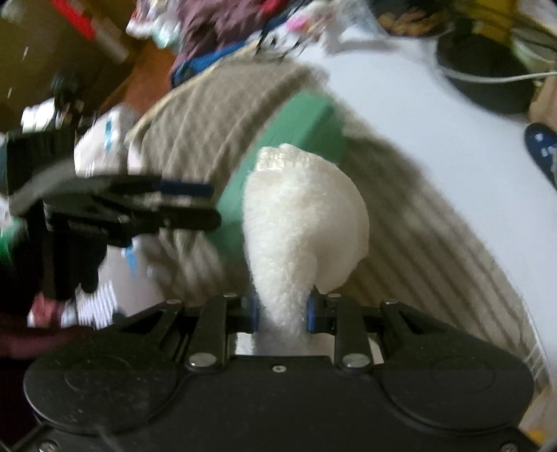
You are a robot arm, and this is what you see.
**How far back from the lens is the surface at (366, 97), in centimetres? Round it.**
I'd say 29 cm.

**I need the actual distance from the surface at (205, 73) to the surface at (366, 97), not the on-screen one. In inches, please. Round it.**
Roughly 12 in.

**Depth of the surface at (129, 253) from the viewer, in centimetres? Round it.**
The surface at (129, 253) sits about 67 cm away.

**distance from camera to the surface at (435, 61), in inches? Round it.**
About 11 in.

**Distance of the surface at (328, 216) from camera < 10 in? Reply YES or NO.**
YES

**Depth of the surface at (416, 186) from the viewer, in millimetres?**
About 234 mm.

